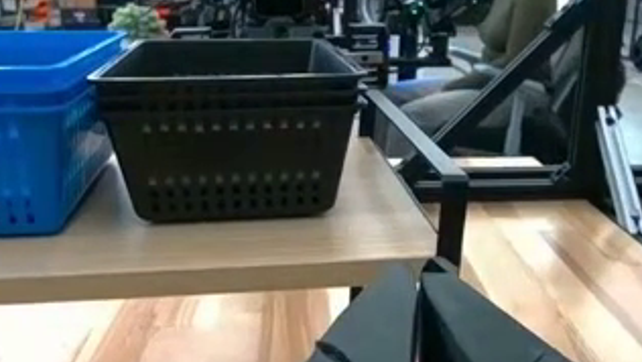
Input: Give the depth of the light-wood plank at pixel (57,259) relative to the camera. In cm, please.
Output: ~27.2 cm.
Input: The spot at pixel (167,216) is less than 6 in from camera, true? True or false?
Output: False.
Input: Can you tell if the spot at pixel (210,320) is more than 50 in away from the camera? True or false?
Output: False.
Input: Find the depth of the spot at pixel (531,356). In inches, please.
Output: ~2.7 in.
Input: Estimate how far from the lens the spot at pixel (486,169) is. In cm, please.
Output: ~80.5 cm.
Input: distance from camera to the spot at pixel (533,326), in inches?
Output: ~19.4 in.
